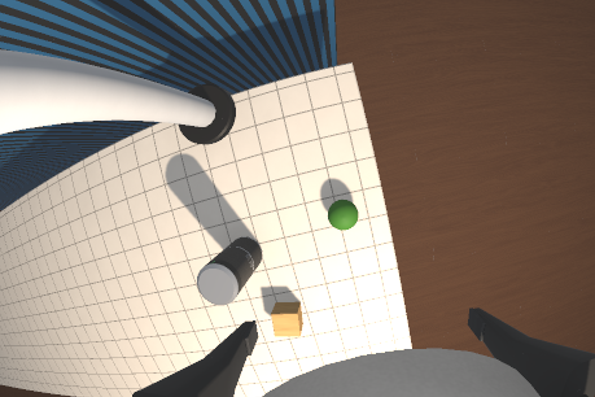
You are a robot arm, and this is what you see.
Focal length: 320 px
Input: Give the straight-line distance between the can and the tool tip.
Output: Approximately 9.9 inches.
Input: How far sideways must you move the gripper to be aligned with the ball?
Output: From here, 0.1 inches to the left.
Input: how far is the hand from the spot at pixel <370, 278> at the finger tips
Output: The fingertips are 13.9 inches from the spot at pixel <370, 278>.
Input: how far r the fingers from the cube
Output: It's 13.7 inches.
Input: how far in front of the tool tip is the ball, along the approach
Output: Approx. 11.5 inches.
Input: How much more forward travel do the fingers need to be level with the spot at pixel <272, 235>?
Output: 13.3 inches more.
Input: Do we move right or left to line up with the spot at pixel <272, 235>?
Output: Left!
Input: If the end effector travels 20 inches straight along where it's pointed, does it stop short of the spot at pixel <348, 337>? (yes/no)
Output: No.
